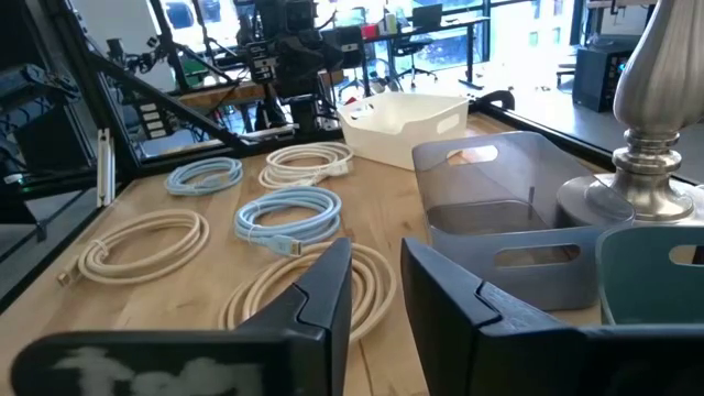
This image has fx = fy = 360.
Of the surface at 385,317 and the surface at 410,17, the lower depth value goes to the surface at 385,317.
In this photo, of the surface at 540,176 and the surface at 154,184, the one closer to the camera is the surface at 540,176.
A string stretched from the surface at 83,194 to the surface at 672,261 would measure 88.6 centimeters.
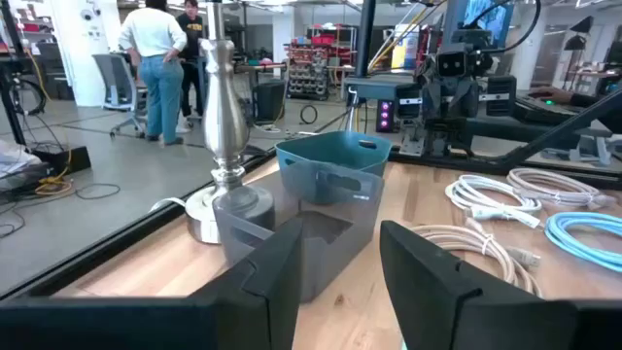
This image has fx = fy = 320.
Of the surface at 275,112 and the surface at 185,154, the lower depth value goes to the surface at 185,154.
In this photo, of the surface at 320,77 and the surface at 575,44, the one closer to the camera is the surface at 575,44.
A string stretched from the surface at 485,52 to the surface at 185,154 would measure 304.7 centimeters.
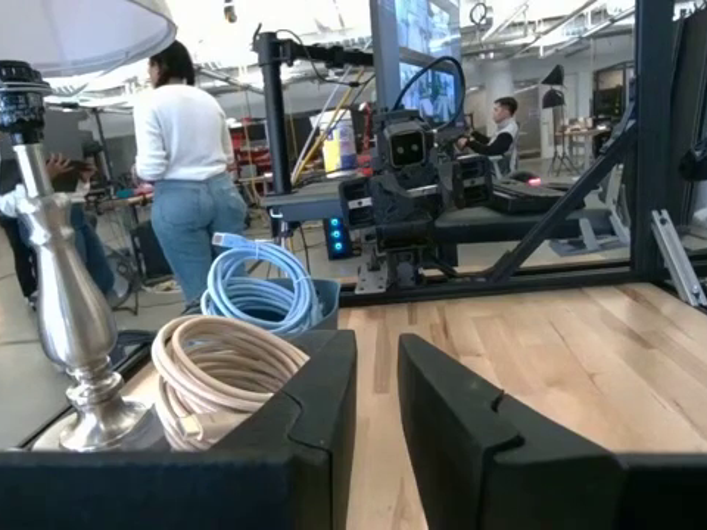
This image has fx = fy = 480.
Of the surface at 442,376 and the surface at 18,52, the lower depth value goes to the surface at 442,376.
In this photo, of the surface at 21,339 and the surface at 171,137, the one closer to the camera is the surface at 171,137.
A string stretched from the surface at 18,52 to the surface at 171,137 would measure 136.1 centimeters.
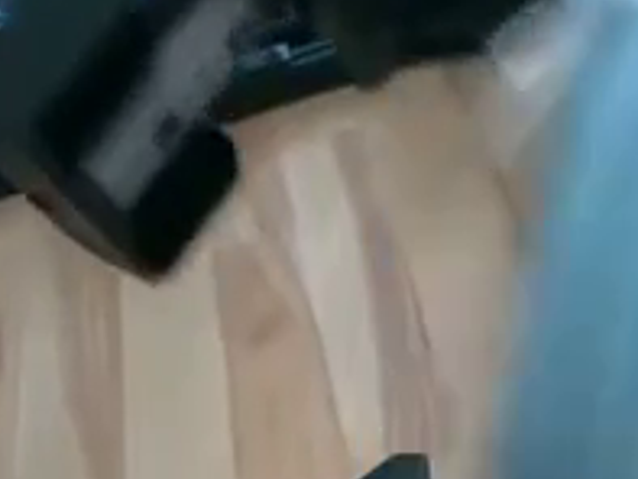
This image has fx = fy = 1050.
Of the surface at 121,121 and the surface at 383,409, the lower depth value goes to the surface at 121,121.
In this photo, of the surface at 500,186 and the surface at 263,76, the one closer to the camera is the surface at 500,186.
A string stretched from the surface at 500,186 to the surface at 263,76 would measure 17.5 centimeters.
